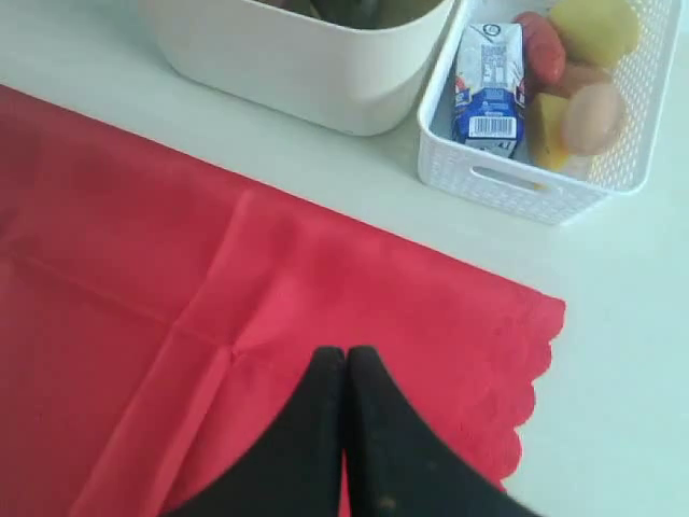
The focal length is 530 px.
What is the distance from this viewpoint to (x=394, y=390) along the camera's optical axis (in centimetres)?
9.5

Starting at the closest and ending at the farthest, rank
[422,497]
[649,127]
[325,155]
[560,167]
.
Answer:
[422,497] < [649,127] < [560,167] < [325,155]

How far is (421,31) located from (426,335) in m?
0.205

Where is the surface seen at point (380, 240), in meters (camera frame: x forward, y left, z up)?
(0.406, -0.029, -0.002)

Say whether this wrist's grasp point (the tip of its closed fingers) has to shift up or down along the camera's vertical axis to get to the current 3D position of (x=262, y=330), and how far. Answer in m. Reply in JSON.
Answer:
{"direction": "down", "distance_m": 0.034}

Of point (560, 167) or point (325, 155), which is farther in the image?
point (325, 155)

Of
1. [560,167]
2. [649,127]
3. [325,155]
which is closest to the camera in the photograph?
[649,127]

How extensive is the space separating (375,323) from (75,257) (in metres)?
0.233

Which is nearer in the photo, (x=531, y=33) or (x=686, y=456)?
(x=686, y=456)

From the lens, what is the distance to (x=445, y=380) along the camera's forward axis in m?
0.374

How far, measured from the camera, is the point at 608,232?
0.411 metres

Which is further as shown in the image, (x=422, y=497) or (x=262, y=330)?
(x=262, y=330)

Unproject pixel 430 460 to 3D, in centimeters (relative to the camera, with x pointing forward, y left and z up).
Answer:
(7.4, -1.2, -3.1)

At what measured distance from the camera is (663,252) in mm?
405

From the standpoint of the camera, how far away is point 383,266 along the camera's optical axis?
15.76 inches

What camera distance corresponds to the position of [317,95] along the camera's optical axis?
0.390 m

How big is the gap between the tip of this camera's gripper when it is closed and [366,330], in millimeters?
269

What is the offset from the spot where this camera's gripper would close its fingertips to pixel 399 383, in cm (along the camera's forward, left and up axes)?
(25.4, -3.9, -6.9)

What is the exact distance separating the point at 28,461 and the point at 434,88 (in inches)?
14.58

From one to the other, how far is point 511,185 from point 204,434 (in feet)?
0.898

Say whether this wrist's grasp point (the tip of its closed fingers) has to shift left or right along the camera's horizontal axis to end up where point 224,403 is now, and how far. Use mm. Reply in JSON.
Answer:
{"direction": "left", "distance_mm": 84}

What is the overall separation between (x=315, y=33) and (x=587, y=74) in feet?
0.732

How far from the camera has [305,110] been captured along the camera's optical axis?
424 mm

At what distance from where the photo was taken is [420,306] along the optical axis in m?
0.391

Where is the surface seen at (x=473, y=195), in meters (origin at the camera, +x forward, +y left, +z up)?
(0.411, -0.101, 0.033)

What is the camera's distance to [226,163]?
437 millimetres

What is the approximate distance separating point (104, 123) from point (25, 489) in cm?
27.7
